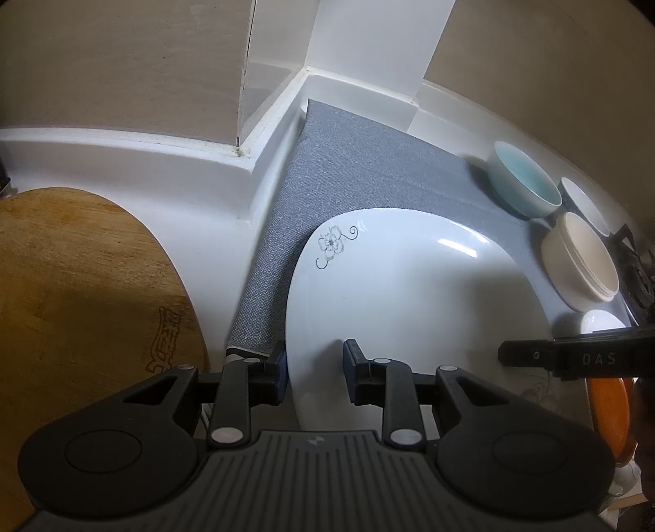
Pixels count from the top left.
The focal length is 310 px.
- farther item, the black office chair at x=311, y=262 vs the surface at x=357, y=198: not found
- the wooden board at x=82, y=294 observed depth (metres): 0.14
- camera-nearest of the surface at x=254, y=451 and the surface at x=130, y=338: surface at x=254, y=451
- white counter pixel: x=197, y=196
